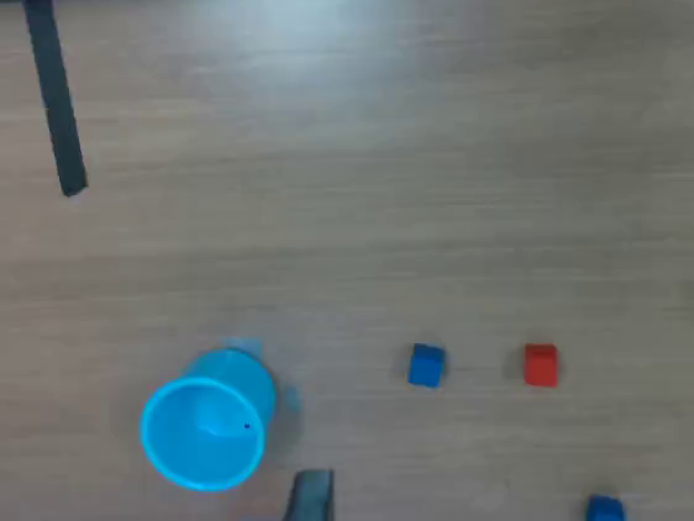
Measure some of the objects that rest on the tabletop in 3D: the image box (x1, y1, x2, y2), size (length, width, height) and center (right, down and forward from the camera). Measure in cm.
- red cube: [525, 344, 558, 388], [2.7, 2.5, 2.5], [15.9, 8.5, 61.6] cm
- blue cube: [409, 343, 446, 389], [2.6, 2.6, 2.8], [6.7, 8.6, 62.9] cm

